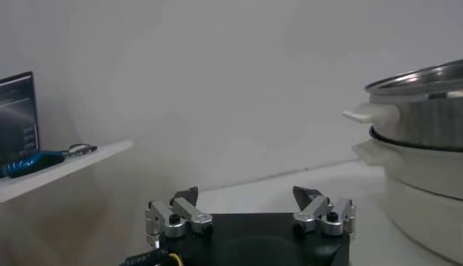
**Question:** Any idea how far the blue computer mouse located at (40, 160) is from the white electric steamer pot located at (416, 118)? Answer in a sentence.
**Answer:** I get 57 centimeters.

